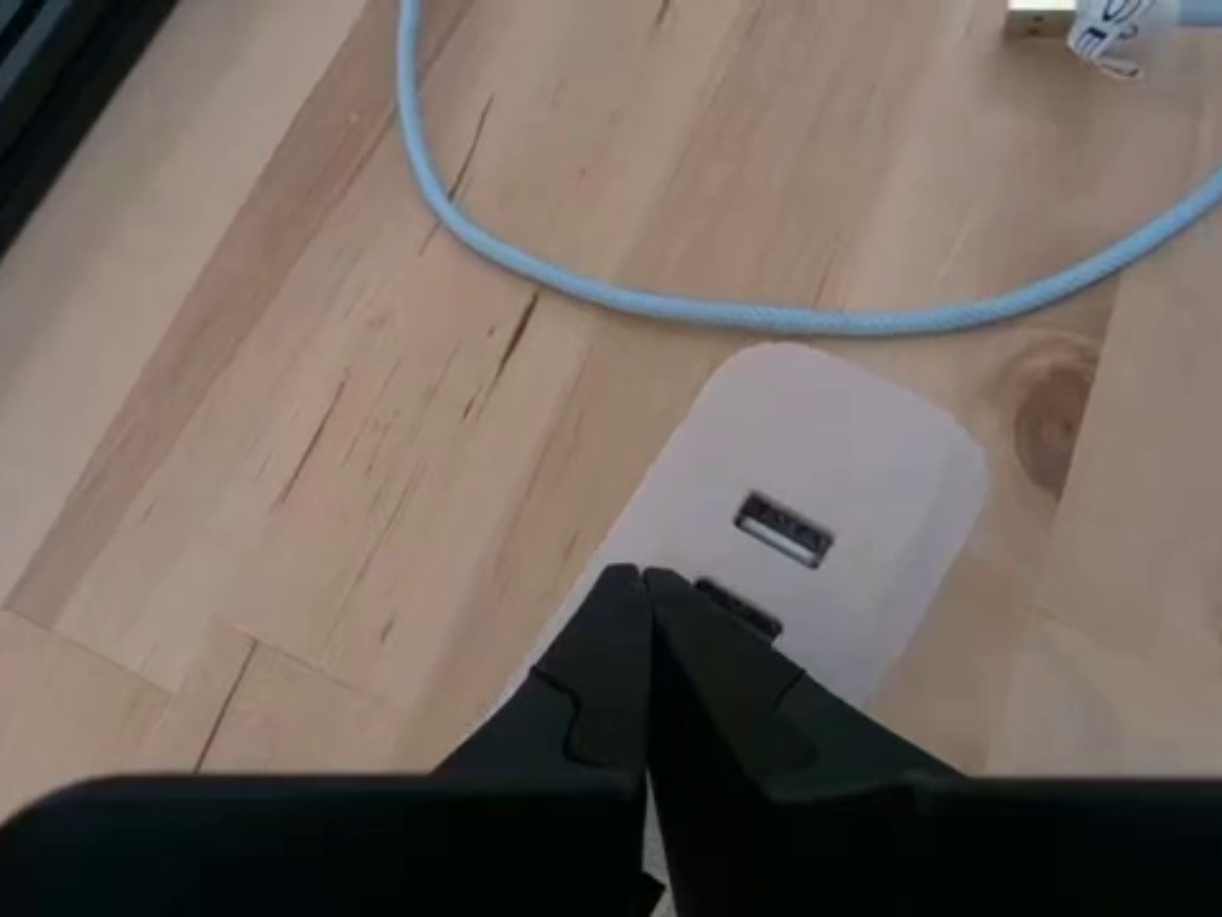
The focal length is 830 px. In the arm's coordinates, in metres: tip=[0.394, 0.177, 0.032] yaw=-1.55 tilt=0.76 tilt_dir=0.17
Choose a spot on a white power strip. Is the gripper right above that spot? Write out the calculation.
White power strip: pixel (823, 497)
Where the gripper would land: (662, 646)
Error right in the picture: about 0.027 m
Error up in the picture: about 0.023 m
Picture right, in the arm's axes = (cos(yaw), sin(yaw)) = (cos(-1.55), sin(-1.55)) = (0.021, -1.000)
Picture up, in the arm's axes = (-sin(yaw), cos(yaw)) = (1.000, 0.021)
Move = error right * picture right + error up * picture up = 0.027 * (0.021, -1.000) + 0.023 * (1.000, 0.021) = (0.024, -0.027) m
New position = tip + move = (0.394, 0.177) + (0.024, -0.027) = (0.418, 0.150) m
Distance to move = sqrt(0.024^2 + (-0.027)^2) = 0.036 m
Lined up (within 0.02 m)? 0.036 >= 0.02, so no
